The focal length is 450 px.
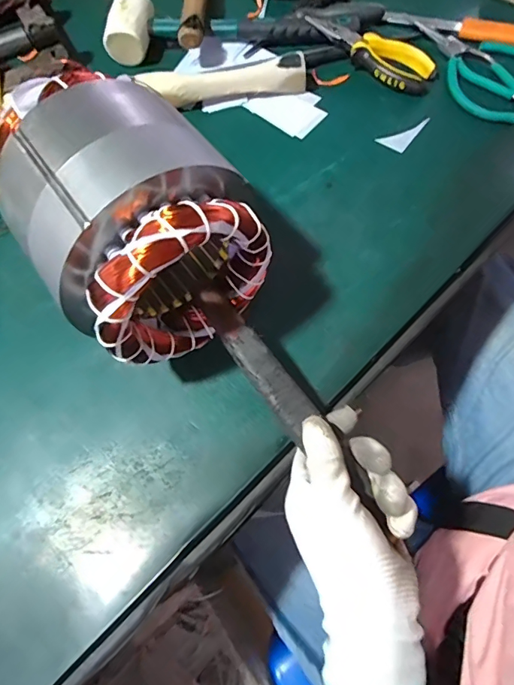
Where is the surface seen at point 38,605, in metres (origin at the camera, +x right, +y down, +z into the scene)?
(-0.152, 0.184, 0.321)

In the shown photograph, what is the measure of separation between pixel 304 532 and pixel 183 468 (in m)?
0.111

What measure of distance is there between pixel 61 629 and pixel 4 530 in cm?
8.2

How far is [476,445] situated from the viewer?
537 millimetres

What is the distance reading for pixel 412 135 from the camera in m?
0.450

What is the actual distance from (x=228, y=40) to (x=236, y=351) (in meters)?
0.409

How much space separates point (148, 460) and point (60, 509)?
2.85 inches

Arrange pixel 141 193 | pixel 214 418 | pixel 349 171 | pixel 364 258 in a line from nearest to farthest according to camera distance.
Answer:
pixel 141 193
pixel 214 418
pixel 364 258
pixel 349 171

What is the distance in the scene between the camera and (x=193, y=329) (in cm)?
35.8

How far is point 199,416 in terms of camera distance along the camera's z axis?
1.204 feet

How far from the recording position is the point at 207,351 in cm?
38.0

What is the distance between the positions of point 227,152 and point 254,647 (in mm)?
597

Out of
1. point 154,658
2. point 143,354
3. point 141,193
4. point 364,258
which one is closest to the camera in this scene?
point 141,193

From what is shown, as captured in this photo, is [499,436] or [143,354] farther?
[499,436]

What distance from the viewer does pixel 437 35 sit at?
0.498 metres

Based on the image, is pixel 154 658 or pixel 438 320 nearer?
pixel 438 320

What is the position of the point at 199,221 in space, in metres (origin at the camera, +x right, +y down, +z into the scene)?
(-0.033, -0.070, 0.260)

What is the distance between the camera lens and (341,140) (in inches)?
18.04

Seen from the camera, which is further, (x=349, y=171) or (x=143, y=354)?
(x=349, y=171)

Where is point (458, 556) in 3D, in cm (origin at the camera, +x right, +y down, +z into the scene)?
(17.9, 19.0, 39.5)

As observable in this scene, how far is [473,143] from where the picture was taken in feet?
1.470

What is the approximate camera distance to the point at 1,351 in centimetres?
40.1

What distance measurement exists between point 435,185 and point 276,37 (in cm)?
26.3
